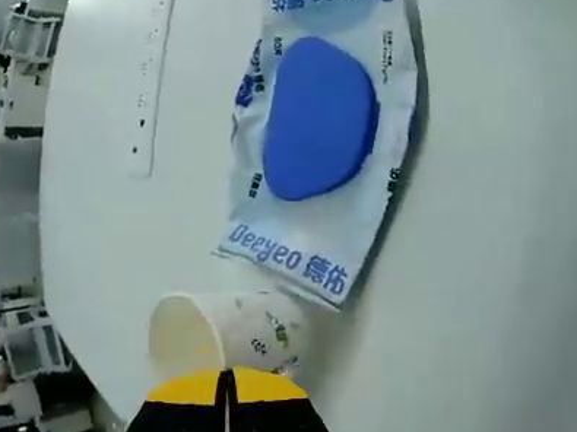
Prompt: Which has more distance from the camera: the Deeyeo wipes pack at 323,121 or the white power strip at 157,62? Tell me briefly.
Response: The white power strip.

Prompt: From the camera's point of view, how much farther is the spot at pixel 268,28 than the white paper cup at 247,329? Tell me briefly.
Response: 5.3 centimeters, approximately.

Prompt: Say the depth of the spot at pixel 197,381. Tell me briefly.
Response: 8.7 centimeters.

Prompt: Find which of the spot at pixel 197,41 and the spot at pixel 459,222 lies farther from the camera. Tell me briefly.
Response: the spot at pixel 197,41

Prompt: How much more distant from the viewpoint is the spot at pixel 136,155 than the spot at pixel 481,282? Tell me briefly.
Response: About 17.7 centimeters further away.

Prompt: For this image, determine the depth of the spot at pixel 27,320. Tell me briefly.
Response: Looks like 172.5 centimeters.

